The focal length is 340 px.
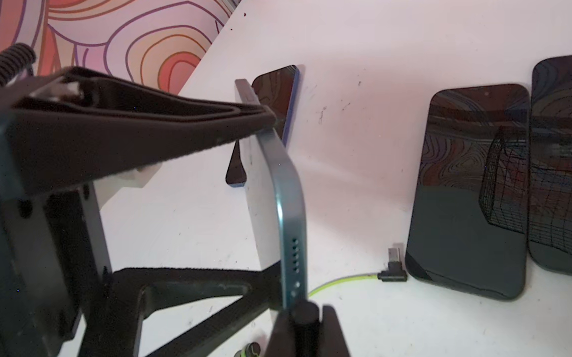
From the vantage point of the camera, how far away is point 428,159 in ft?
0.861

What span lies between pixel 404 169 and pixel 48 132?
24.7 centimetres

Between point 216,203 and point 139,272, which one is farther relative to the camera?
point 216,203

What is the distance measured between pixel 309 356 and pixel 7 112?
8.8 cm

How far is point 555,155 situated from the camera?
21.5 centimetres

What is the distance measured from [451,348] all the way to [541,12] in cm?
26.6

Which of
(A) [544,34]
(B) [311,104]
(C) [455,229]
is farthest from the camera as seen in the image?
(B) [311,104]

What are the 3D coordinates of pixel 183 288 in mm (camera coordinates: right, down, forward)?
(-47, 47, 170)

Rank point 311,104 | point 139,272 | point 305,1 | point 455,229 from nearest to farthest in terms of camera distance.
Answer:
point 139,272
point 455,229
point 311,104
point 305,1

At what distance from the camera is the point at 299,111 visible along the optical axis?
38.1 centimetres

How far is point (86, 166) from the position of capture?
96 millimetres

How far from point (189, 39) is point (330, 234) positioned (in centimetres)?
49.1

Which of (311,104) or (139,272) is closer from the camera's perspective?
(139,272)

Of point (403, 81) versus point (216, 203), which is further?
point (216, 203)

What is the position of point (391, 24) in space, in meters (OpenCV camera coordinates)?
(0.121, -0.165, 0.362)

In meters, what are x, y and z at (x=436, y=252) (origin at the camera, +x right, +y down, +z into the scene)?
(0.104, 0.047, 0.233)

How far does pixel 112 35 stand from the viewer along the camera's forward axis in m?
0.536

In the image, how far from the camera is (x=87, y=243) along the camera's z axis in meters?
0.148

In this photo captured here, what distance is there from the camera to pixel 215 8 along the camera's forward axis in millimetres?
644

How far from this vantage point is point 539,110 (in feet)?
0.759

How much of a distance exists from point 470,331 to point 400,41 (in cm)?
26.0

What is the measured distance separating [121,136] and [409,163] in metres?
0.233

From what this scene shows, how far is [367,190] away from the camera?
0.948 ft
